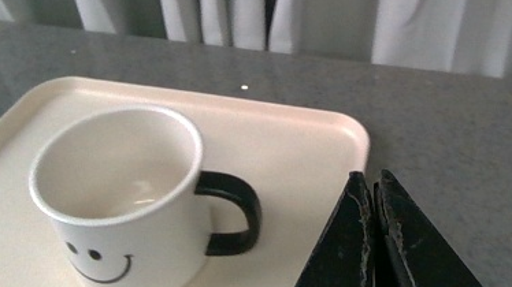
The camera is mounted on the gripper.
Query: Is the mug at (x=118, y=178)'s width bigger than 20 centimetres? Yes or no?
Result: No
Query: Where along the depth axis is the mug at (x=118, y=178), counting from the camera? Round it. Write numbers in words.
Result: Thirty-six centimetres
